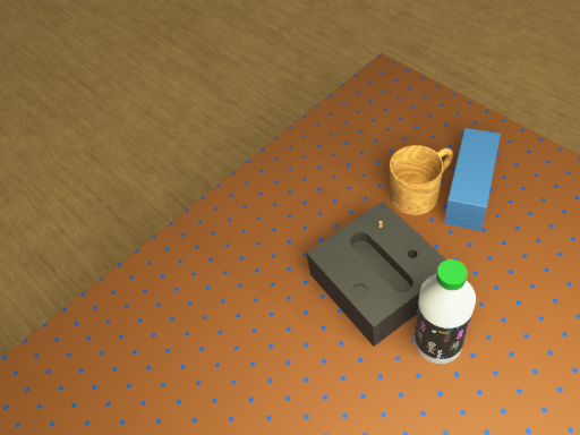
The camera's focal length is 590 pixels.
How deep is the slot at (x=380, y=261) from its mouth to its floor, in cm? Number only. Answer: 2
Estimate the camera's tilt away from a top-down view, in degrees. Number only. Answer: 36
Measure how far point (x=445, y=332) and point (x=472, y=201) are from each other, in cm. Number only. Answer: 22
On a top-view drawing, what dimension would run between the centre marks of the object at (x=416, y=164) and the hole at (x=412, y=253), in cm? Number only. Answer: 14
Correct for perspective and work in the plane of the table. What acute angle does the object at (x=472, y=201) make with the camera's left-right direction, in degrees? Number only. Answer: 71
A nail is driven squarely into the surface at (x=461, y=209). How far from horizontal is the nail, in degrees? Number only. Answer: 1
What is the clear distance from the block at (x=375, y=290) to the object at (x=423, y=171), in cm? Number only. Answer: 4
